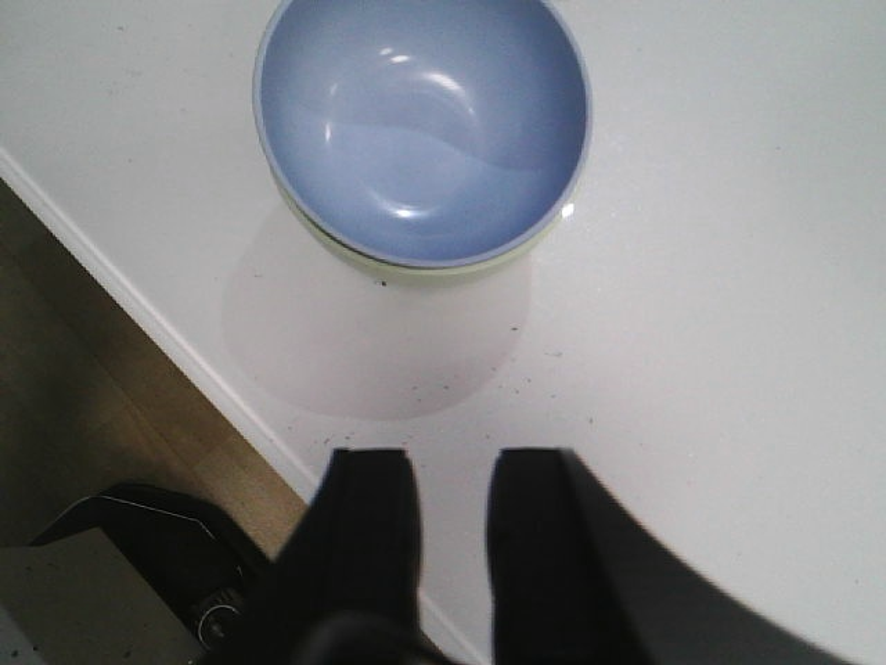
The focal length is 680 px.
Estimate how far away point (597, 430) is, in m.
0.30
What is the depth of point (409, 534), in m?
0.09
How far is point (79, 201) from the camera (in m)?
0.33
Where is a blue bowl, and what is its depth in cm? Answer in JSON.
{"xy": [425, 123], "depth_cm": 32.9}
